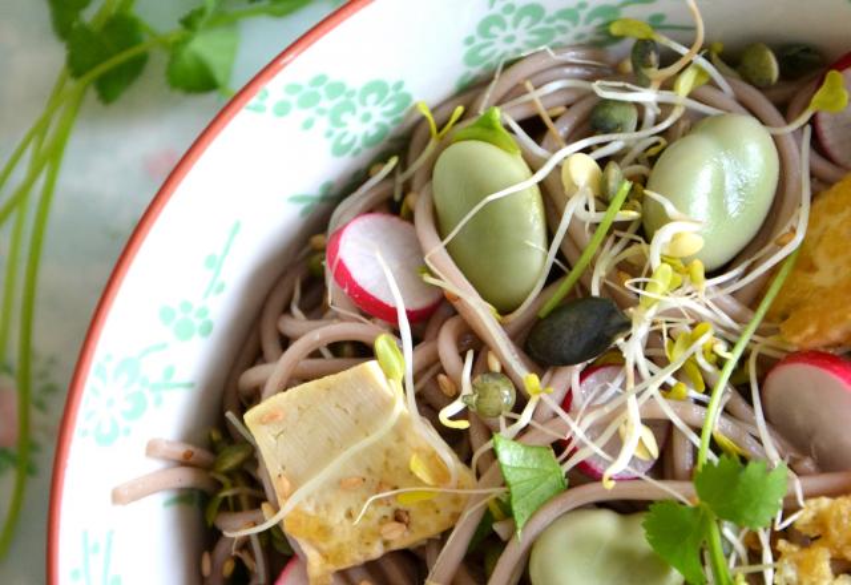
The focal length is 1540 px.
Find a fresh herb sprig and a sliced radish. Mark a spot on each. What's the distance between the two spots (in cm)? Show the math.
Fresh herb sprig: at (528, 476), depth ≈ 19.1 cm
Sliced radish: at (601, 395), depth ≈ 19.9 cm
Difference in the image plane ≈ 1.4 cm
Depth difference = 19.9 - 19.1 = 0.8 cm
Total distance = sqrt(difference in the image plane^2 + depth difference^2) = sqrt(1.4^2 + 0.8^2) = 1.6 cm
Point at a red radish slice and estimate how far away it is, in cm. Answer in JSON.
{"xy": [370, 271], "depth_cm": 20.6}
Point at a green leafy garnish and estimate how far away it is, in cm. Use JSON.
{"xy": [721, 481], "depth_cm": 18.4}
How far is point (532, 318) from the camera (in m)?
0.202
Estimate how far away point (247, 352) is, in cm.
21.9
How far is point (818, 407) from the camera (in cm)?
19.4
